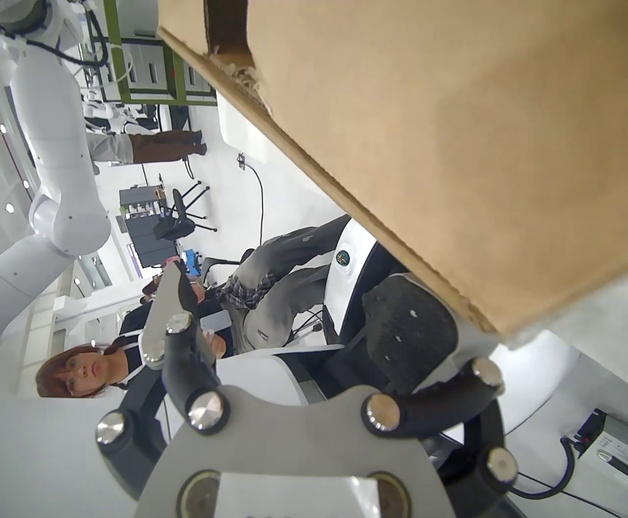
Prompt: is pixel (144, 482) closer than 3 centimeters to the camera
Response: No.

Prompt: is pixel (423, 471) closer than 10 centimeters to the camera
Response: Yes.

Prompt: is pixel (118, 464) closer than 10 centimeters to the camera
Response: Yes.

